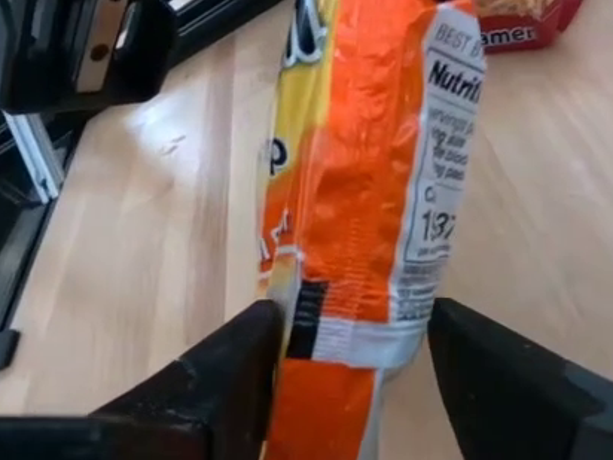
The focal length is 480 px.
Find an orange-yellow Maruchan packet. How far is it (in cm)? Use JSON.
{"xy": [383, 70], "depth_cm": 8.8}
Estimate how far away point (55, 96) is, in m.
0.15
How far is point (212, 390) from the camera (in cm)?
6.5
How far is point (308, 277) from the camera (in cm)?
9.1
